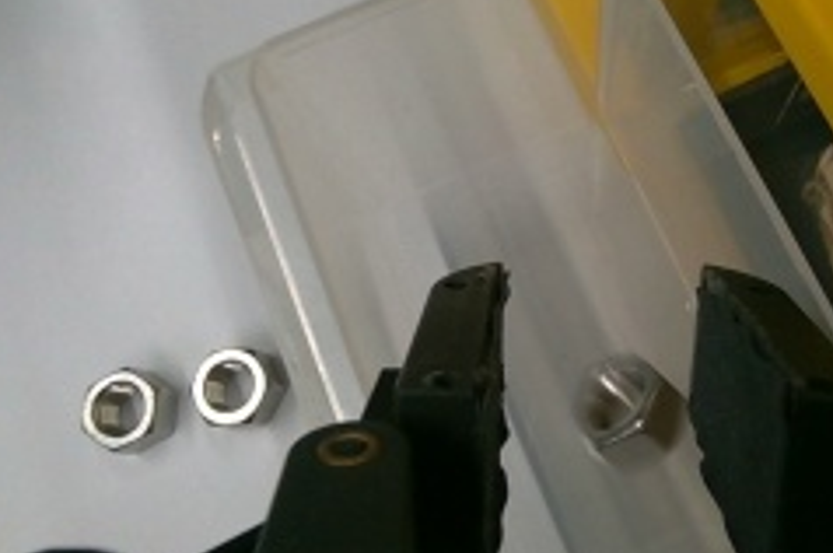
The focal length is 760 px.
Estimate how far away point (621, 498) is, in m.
0.208
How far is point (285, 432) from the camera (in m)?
0.217
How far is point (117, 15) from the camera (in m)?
0.254
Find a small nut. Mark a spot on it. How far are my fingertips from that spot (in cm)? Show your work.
Where the fingertips would meet: pixel (584, 313), depth ≈ 11.2 cm
Small nut: pixel (131, 400), depth ≈ 22.0 cm
Forward = object depth - fingertip depth = 22.0 - 11.2 = 10.8 cm
Right of the fingertips ≈ -12.3 cm
Down from the fingertips ≈ 3.2 cm
Distance = √(forward² + right² + down²) = √(10.8² + (-12.3)² + 3.2²) = 16.7 cm
